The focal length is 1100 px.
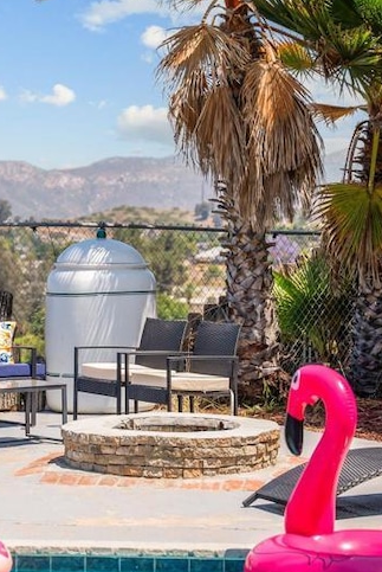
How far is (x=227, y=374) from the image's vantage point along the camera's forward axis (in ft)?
29.4

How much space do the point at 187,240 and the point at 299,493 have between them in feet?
27.1

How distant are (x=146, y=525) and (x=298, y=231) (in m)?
7.33

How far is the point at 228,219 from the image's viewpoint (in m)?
10.6

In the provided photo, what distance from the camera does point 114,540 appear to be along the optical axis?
17.1 ft

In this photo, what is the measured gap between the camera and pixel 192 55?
9.95m

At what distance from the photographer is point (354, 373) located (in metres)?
11.4

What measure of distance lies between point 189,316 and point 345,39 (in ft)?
10.2

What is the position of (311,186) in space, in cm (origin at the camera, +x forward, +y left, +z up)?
(1047, -114, 94)

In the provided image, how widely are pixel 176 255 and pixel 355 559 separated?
10.2 metres

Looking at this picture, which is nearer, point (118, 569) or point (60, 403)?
point (118, 569)

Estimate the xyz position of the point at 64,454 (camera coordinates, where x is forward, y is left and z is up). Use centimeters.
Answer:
(779, 90, -119)

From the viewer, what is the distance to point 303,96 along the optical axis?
10.3 metres

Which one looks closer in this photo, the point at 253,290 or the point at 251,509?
the point at 251,509

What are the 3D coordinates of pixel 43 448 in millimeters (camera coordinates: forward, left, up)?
(8307, 1117, -1223)

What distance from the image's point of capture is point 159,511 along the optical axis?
606 centimetres

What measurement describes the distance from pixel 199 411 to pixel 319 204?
226cm

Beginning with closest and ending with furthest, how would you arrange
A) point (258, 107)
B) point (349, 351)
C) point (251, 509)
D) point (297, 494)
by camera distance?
point (297, 494) → point (251, 509) → point (258, 107) → point (349, 351)

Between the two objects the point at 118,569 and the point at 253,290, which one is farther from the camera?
the point at 253,290

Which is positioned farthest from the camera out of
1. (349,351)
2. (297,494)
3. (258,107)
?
(349,351)

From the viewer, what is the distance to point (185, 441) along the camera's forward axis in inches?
277

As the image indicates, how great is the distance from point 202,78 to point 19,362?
3.10 metres

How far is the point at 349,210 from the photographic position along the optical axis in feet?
33.6
